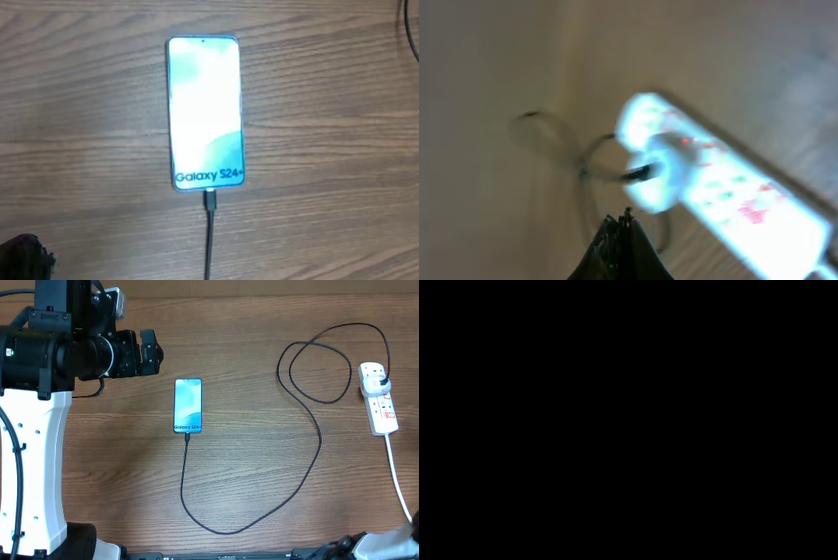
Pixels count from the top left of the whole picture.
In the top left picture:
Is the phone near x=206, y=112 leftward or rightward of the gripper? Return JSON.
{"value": "left"}
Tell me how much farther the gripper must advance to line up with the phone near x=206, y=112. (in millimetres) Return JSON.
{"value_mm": 327}
